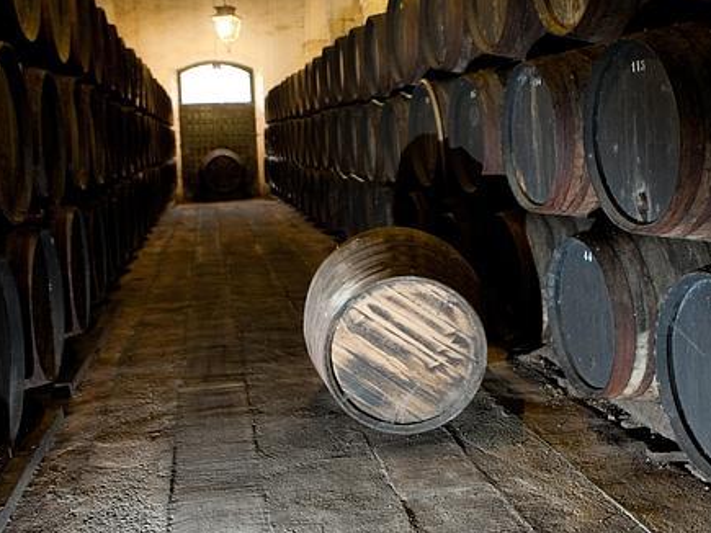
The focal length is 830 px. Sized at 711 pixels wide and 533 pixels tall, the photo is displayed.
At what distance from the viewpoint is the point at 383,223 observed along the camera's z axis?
7.18 meters

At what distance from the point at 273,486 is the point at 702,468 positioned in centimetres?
148

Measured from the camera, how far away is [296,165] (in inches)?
554

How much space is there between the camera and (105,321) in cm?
599

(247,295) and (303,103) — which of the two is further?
(303,103)

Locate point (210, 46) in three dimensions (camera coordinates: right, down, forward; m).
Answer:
(-3.53, -5.35, 20.37)

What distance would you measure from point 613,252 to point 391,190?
371 centimetres

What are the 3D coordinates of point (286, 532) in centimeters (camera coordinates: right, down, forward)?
(-22, 85, 267)

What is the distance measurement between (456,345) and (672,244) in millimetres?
925

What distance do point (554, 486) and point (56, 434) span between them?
2164mm

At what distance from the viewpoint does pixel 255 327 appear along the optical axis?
5.72 metres

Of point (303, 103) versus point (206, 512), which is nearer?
point (206, 512)

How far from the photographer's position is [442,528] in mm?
2645

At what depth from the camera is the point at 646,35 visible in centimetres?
267

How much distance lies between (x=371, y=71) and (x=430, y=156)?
6.12 feet

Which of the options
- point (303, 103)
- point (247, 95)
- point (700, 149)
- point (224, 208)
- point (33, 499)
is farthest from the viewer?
point (247, 95)

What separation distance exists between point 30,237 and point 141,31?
57.1 ft

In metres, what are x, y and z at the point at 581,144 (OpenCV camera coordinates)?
(0.97, -0.52, 3.51)

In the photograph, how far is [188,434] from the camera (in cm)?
363

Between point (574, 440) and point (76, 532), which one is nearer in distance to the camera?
point (76, 532)

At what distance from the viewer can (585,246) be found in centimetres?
327

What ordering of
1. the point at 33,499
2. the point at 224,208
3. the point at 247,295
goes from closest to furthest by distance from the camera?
the point at 33,499, the point at 247,295, the point at 224,208

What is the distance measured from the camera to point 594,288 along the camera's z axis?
3327mm
